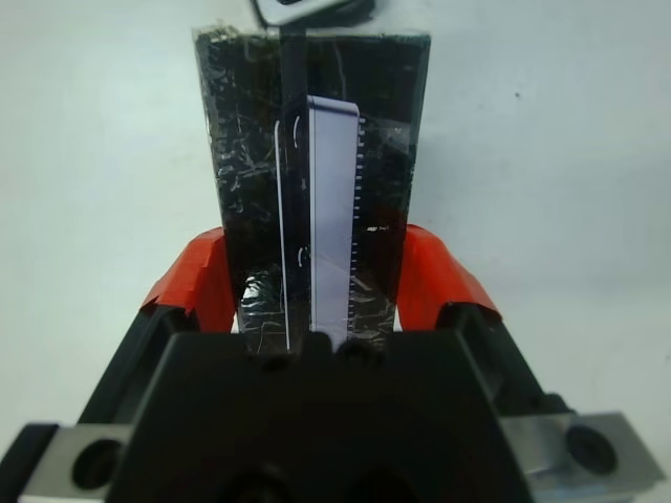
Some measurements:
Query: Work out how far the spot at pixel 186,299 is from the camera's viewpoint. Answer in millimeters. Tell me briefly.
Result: Roughly 79 millimetres from the viewpoint.
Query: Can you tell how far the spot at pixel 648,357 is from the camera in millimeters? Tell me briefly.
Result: Roughly 163 millimetres from the viewpoint.
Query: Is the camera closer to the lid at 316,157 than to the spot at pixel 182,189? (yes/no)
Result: Yes.
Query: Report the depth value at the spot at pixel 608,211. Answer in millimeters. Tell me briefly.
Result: That's 151 millimetres.
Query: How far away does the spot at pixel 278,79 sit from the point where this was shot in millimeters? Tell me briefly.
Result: Estimated at 83 millimetres.
